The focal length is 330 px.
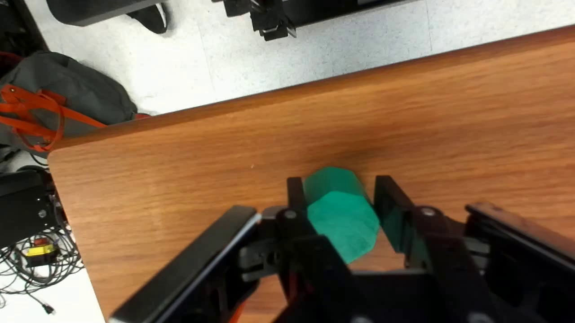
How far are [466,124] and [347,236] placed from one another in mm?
90

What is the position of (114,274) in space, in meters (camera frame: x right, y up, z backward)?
(-0.136, -0.090, -0.260)

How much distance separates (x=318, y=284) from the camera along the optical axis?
82mm

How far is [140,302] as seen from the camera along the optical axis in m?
0.082

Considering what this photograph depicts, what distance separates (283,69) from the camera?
937 mm

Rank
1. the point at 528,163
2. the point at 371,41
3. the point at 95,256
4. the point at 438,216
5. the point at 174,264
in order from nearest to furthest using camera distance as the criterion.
the point at 174,264 < the point at 438,216 < the point at 528,163 < the point at 95,256 < the point at 371,41

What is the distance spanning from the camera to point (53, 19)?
1045 mm

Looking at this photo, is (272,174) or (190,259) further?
(272,174)

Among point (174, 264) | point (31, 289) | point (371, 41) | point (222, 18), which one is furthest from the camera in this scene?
point (31, 289)

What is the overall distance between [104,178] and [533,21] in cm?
97.0

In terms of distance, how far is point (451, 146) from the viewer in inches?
7.17

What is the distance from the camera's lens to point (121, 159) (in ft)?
0.761

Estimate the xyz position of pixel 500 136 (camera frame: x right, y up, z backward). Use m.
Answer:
(0.114, 0.013, -0.176)

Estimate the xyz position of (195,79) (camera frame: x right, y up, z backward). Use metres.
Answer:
(-0.278, 0.249, -0.999)

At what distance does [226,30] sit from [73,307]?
124.9cm

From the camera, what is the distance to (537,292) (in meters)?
0.100

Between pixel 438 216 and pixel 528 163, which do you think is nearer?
pixel 438 216

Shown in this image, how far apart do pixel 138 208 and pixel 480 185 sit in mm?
223

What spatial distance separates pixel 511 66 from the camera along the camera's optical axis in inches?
6.58

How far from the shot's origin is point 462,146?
18.1cm

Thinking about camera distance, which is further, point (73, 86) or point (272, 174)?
point (73, 86)

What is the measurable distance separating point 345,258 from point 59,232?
4.560 ft

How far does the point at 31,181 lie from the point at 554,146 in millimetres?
1349
